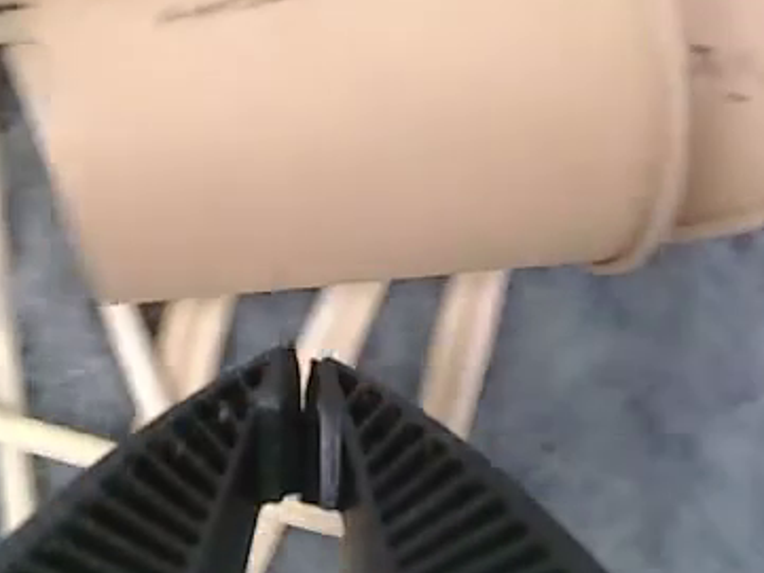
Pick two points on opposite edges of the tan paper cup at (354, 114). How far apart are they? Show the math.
Physical span ≈ 8.8 cm
Edges: (59, 190), (678, 31)
Span in pixels = √((678 - 59)² + (190 - 31)²) = 639 px
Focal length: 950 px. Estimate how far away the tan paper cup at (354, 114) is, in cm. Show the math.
Depth = focal length · physical span / span in pixels = 950 · 8.8 / 639 = 13.1 cm
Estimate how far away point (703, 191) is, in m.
0.154
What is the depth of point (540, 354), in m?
0.209
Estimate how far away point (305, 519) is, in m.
0.188
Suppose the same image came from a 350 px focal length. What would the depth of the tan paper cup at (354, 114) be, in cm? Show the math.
Depth = focal length · physical span / span in pixels = 350 · 8.8 / 639 = 4.8 cm
